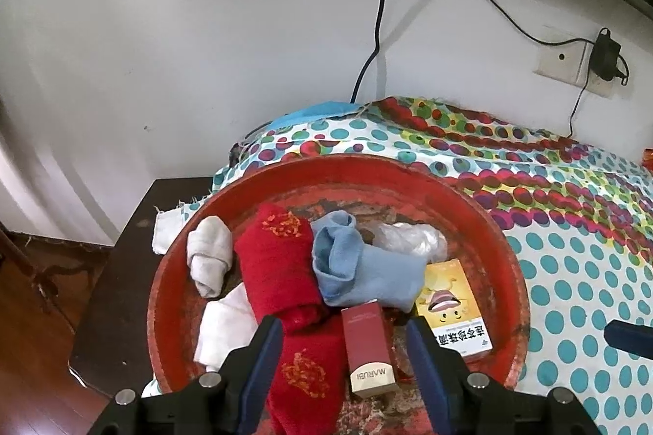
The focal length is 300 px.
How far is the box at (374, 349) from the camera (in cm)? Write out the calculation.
Actual size ~ 2.9 cm
Opposite edges: (346, 353), (391, 347)
Size in the image = sqrt((391 - 346)**2 + (353 - 347)**2) = 45 px
Distance from the camera = focal length * actual size / size in the image = 300 * 2.9 / 45 = 19.3 cm
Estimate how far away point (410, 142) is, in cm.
39.5
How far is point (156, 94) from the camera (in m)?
0.445
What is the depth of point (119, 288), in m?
0.434
